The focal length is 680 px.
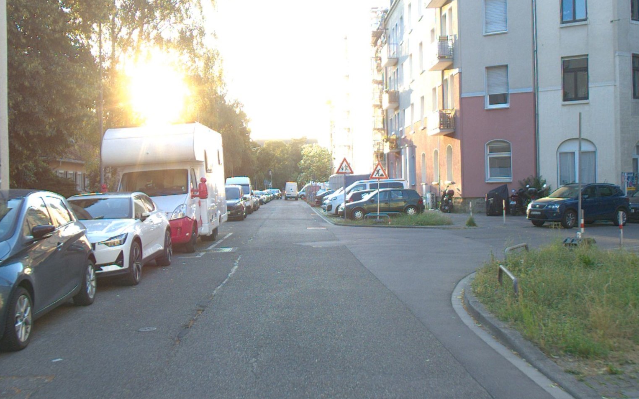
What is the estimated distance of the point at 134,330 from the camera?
25.2ft

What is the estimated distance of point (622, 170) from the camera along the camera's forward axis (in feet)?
103

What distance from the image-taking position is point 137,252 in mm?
11263

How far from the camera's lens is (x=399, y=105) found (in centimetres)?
5362

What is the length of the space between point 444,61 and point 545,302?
28.7 metres

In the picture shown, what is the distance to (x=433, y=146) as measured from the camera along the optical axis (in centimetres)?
4187

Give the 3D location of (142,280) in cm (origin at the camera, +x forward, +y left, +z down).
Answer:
(1140, 299, 130)

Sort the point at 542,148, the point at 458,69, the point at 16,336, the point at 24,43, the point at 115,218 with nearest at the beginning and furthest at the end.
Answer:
1. the point at 16,336
2. the point at 115,218
3. the point at 24,43
4. the point at 542,148
5. the point at 458,69

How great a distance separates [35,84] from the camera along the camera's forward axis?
70.2ft

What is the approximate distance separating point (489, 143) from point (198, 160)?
2083 cm

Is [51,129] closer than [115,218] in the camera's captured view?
No

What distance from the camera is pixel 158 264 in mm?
13544

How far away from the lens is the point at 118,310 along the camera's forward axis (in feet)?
29.8

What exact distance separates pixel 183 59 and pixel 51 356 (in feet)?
84.9

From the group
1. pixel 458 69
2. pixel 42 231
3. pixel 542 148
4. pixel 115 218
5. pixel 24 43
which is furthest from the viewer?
pixel 458 69

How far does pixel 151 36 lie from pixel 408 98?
2480cm

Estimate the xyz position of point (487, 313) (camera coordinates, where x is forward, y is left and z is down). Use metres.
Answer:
(7.95, -1.97, 1.27)

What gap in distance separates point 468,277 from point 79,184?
136ft

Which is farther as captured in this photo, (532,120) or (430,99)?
(430,99)

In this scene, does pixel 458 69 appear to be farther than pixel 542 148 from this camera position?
Yes

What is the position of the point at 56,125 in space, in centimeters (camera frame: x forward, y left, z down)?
(2207, 867, -233)

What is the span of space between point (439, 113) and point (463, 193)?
14.0 ft

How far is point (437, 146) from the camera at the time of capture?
40609mm
